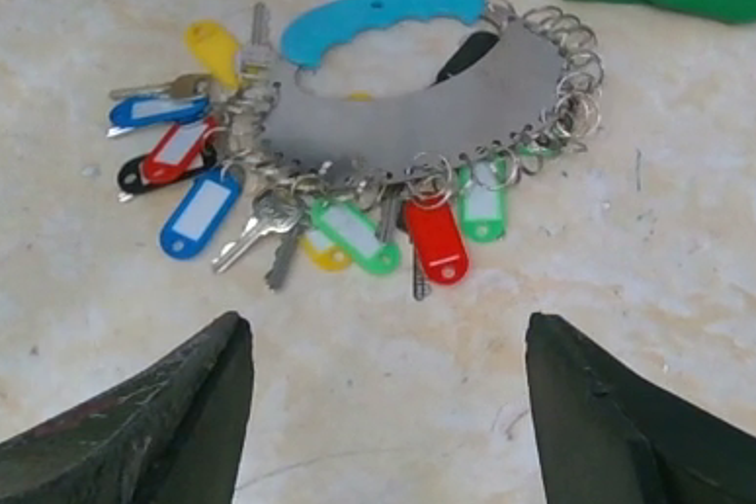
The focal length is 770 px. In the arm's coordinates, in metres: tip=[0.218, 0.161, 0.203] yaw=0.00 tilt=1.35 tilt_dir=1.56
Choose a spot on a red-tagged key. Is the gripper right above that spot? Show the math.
Red-tagged key: pixel (434, 233)
Where the gripper would land: (368, 479)
Gap right in the picture: about 0.027 m
Gap up in the picture: about 0.110 m
Picture right, in the arm's axes = (cos(yaw), sin(yaw)) = (cos(0.00), sin(0.00)) = (1.000, 0.000)
Picture up, in the arm's axes = (-sin(yaw), cos(yaw)) = (0.000, 1.000)
Move = gap right * picture right + gap up * picture up = 0.027 * (1.000, 0.000) + 0.110 * (0.000, 1.000) = (0.027, 0.110) m
Goal = tip + move = (0.218, 0.161) + (0.027, 0.110) = (0.245, 0.271) m
Length of the move = sqrt(0.027^2 + 0.110^2) = 0.113 m
Lined up (within 0.02 m)? 0.113 >= 0.02, so no
